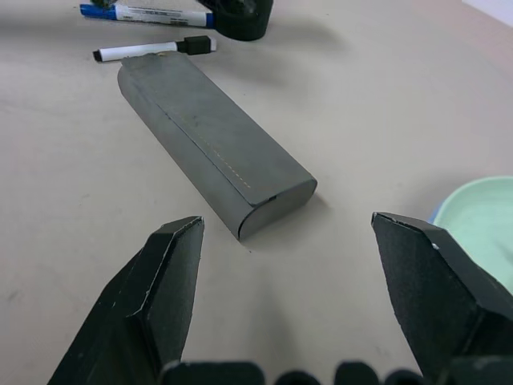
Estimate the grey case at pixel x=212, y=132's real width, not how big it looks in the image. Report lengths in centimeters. around 5.1 centimeters
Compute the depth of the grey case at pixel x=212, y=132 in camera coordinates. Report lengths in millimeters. around 174 millimeters
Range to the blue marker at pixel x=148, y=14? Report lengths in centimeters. around 28.6 centimeters
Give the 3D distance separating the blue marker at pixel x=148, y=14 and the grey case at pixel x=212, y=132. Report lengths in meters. around 0.187 meters
